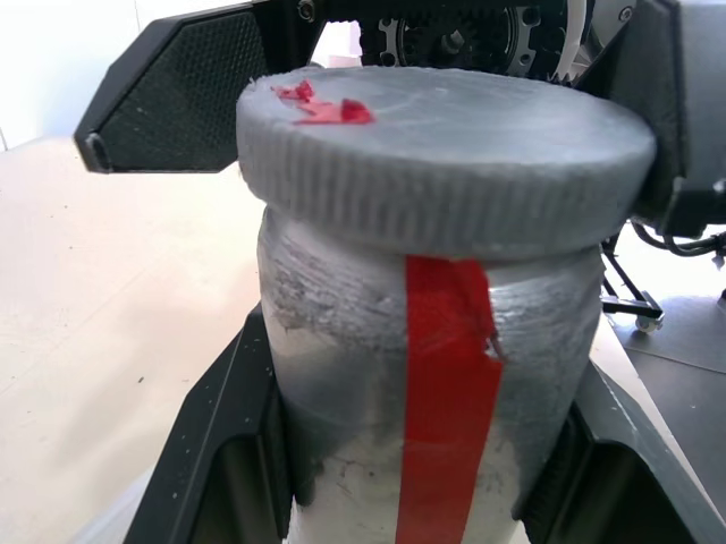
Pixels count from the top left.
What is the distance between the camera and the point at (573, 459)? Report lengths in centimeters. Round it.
I'd estimate 6 centimeters.
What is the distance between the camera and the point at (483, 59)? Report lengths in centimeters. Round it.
I'd estimate 11 centimeters.
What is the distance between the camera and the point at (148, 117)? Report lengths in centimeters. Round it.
I'd estimate 7 centimeters.
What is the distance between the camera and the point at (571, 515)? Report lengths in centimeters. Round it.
I'd estimate 6 centimeters.
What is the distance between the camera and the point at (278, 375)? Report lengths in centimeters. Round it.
I'd estimate 6 centimeters.
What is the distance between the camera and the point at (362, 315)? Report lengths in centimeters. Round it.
I'd estimate 5 centimeters.
